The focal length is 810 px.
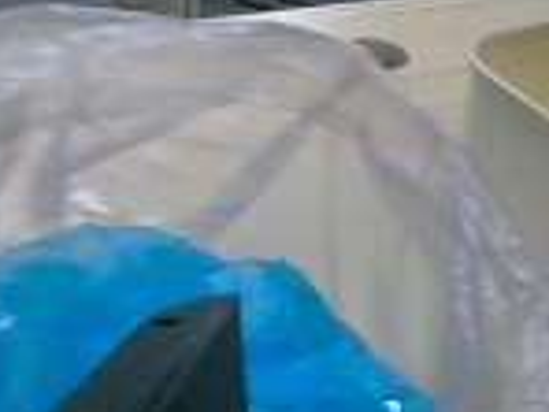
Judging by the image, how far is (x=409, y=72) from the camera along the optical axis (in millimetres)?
571

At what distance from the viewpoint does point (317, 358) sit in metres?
0.22

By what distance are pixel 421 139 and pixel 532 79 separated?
0.09m

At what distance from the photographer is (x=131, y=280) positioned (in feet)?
0.74

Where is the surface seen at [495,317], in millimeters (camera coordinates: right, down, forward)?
(55, 28, 196)

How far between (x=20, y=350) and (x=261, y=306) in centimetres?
6.3

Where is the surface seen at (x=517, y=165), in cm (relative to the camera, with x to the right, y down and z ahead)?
(7.5, -1.3, 24.3)

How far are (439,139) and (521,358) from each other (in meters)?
0.07

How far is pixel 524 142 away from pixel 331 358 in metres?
0.09

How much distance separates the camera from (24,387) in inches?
7.83

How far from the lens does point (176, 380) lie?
8.3cm

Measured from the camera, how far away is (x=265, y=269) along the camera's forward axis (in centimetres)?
24.1

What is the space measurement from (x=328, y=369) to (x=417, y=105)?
0.08 metres

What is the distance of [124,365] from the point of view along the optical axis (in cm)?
8.5

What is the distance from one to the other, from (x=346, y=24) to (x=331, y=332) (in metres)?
0.44

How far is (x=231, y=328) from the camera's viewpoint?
98 millimetres

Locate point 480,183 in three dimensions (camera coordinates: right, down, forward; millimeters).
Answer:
(56, -6, 215)

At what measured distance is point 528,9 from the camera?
0.70 m
